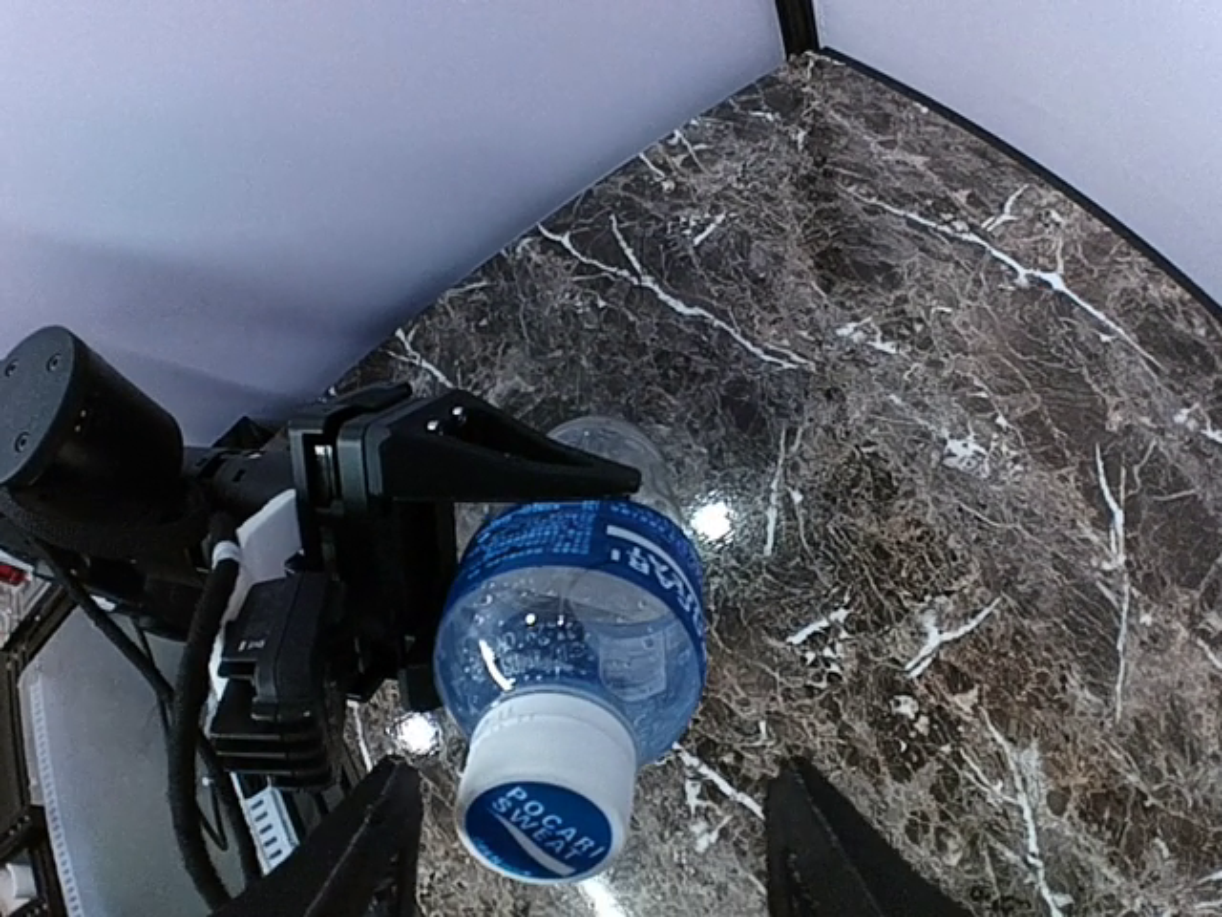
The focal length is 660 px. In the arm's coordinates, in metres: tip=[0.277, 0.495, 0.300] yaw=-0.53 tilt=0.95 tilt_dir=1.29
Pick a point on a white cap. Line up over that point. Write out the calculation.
White cap: pixel (545, 791)
Spot straight below the gripper: (595, 792)
Offset right in the image ≈ -0.006 m
Offset up in the image ≈ 0.001 m
Image right, in the arm's axes = (cos(yaw), sin(yaw)) = (cos(-0.53), sin(-0.53)) = (0.863, -0.506)
Image up, in the arm's axes = (-sin(yaw), cos(yaw)) = (0.506, 0.863)
Move = offset right · image right + offset up · image up = -0.006 · (0.863, -0.506) + 0.001 · (0.506, 0.863) = (-0.005, 0.004) m
New position = tip + move = (0.277, 0.495) + (-0.005, 0.004) = (0.272, 0.499) m
Length of the move = √((-0.005)² + 0.004²) = 0.006 m
Lined up before moving (within 0.02 m)? 0.006 < 0.02, so yes
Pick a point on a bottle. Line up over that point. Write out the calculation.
Bottle: pixel (569, 660)
Spot straight below the gripper: (595, 792)
Offset right in the image ≈ -0.015 m
Offset up in the image ≈ 0.027 m
Image right, in the arm's axes = (cos(yaw), sin(yaw)) = (cos(-0.53), sin(-0.53)) = (0.863, -0.506)
Image up, in the arm's axes = (-sin(yaw), cos(yaw)) = (0.506, 0.863)
Move = offset right · image right + offset up · image up = -0.015 · (0.863, -0.506) + 0.027 · (0.506, 0.863) = (0.001, 0.031) m
New position = tip + move = (0.277, 0.495) + (0.001, 0.031) = (0.278, 0.526) m
Length of the move = √(0.001² + 0.031²) = 0.031 m
Lined up before moving (within 0.02 m)? 0.031 ≥ 0.02, so no
